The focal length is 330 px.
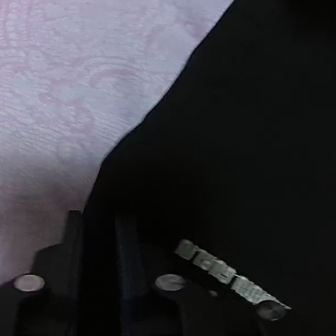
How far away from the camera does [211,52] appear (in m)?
0.13

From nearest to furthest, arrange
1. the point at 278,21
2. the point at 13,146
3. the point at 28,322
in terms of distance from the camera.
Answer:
the point at 28,322 < the point at 13,146 < the point at 278,21

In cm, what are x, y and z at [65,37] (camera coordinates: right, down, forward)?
(-3.9, -5.2, 11.8)

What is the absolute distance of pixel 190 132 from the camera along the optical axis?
0.418ft

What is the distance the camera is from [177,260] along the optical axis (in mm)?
121

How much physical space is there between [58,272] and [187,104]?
0.08 metres

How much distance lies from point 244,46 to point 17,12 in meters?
0.10

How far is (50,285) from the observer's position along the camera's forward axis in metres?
0.08

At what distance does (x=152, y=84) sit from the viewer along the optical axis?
127 millimetres

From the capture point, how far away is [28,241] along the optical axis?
4.43 inches

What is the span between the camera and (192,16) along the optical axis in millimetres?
134

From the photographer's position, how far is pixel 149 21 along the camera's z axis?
0.420 feet

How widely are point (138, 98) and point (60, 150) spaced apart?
3.6 cm

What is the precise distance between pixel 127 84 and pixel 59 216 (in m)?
0.06

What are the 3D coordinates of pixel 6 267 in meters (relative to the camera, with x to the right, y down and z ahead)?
(-0.059, 0.040, 0.110)

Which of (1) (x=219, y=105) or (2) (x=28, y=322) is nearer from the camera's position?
(2) (x=28, y=322)

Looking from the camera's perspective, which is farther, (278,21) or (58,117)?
(278,21)

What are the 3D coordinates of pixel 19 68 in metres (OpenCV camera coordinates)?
(-0.056, -0.038, 0.113)

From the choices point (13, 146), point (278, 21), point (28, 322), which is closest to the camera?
point (28, 322)

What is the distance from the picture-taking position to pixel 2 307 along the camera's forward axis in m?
0.06

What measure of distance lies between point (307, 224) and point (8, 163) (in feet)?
0.41

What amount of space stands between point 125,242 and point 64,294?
28 mm
